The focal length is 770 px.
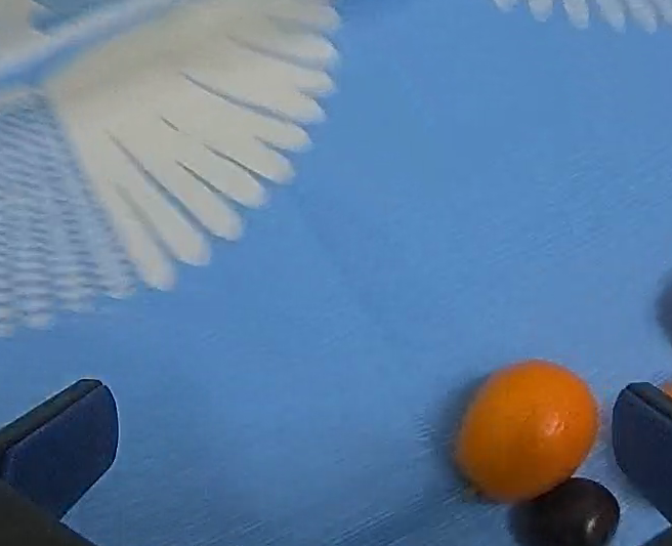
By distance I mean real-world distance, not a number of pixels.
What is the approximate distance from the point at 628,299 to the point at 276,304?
0.116m

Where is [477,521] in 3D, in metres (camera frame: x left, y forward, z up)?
(-0.040, 0.207, -0.071)

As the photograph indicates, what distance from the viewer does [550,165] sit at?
26.7 centimetres

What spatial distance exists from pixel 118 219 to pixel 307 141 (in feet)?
0.246

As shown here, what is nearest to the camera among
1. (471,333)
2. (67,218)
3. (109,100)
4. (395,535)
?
(395,535)

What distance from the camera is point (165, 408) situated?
0.230m

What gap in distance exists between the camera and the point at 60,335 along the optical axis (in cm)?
24.3

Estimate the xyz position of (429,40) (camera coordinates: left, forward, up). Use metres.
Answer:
(-0.038, 0.299, 0.094)

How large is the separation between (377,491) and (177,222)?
0.116m

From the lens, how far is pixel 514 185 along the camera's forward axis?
0.865ft

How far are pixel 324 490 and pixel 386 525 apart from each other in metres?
0.021

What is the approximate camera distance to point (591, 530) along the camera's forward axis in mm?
191

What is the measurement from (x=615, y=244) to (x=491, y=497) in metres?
0.100

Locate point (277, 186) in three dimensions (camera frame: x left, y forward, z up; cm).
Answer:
(2.1, 26.9, 3.0)

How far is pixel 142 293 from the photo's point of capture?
250 millimetres

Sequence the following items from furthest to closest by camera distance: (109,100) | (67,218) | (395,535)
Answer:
(109,100) → (67,218) → (395,535)

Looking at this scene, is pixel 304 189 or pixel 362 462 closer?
pixel 362 462

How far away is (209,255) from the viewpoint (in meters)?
0.256

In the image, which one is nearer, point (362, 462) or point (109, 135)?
point (362, 462)

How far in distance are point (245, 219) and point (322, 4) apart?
10.9 cm

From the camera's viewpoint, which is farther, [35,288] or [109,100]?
[109,100]

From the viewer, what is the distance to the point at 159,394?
232mm

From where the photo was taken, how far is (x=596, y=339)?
232 millimetres
